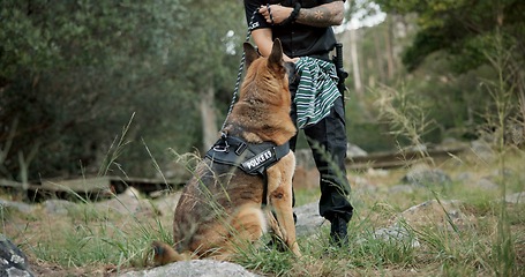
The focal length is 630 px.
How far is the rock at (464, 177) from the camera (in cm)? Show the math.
Edge pixels: (456, 177), (473, 177)
True span ~ 36.6 cm
Span in pixels = 473 - 456 = 17 px
Distance = focal length * true span / span in pixels = 630 * 36.6 / 17 = 1356.4 cm
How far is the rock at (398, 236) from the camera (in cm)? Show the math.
Edge pixels: (374, 233), (420, 244)
True span ~ 33.4 cm
Span in pixels = sqrt((420 - 374)**2 + (244 - 233)**2) = 47 px
Distance = focal length * true span / span in pixels = 630 * 33.4 / 47 = 447.7 cm
